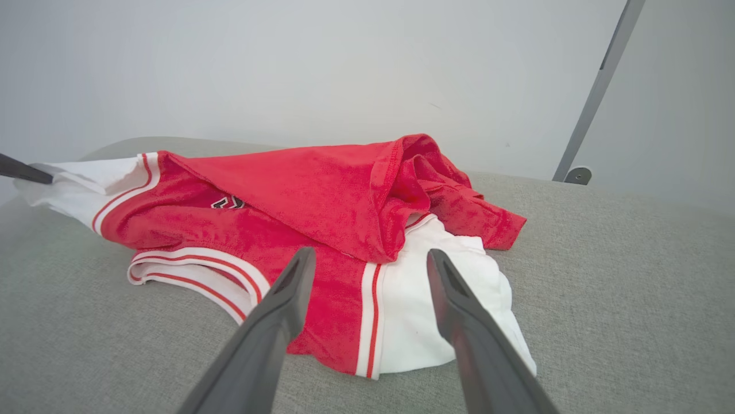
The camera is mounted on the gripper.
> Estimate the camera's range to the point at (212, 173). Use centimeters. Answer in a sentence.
In camera coordinates, the point at (212, 173) has a depth of 28.4 cm.
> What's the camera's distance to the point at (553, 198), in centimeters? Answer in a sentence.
The point at (553, 198) appears at a camera distance of 32.9 cm.
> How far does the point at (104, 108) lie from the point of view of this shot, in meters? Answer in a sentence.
The estimated depth of the point at (104, 108) from the camera is 0.806 m.
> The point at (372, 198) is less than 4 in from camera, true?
no
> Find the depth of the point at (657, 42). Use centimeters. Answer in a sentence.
In this image, the depth of the point at (657, 42) is roughly 39.9 cm.
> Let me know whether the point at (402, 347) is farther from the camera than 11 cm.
yes
